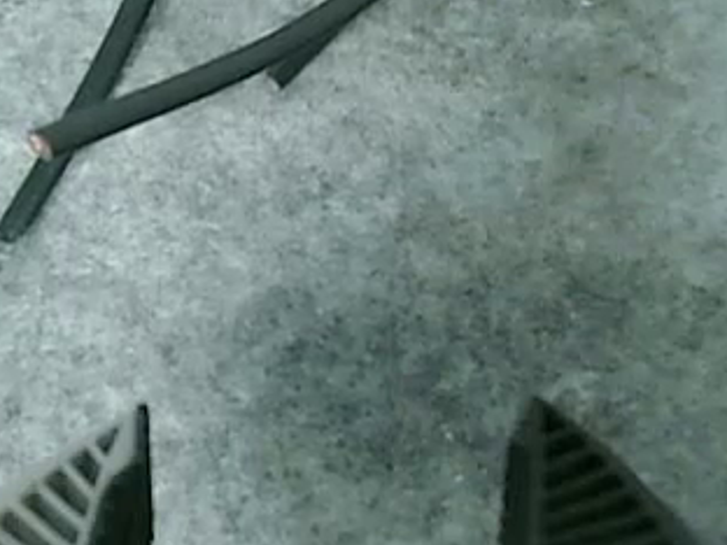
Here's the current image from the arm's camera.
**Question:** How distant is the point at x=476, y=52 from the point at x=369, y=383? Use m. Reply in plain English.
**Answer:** Taking depth into account, the point at x=369, y=383 and the point at x=476, y=52 are 0.056 m apart.

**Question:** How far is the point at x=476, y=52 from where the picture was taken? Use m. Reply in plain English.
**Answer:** The camera is separated from the point at x=476, y=52 by 0.173 m.

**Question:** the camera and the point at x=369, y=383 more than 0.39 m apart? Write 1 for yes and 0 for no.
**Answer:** 0

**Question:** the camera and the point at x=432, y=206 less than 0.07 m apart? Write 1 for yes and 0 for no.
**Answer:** 0

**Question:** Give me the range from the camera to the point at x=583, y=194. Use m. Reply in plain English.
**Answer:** The point at x=583, y=194 lies at roughly 0.175 m from the camera.

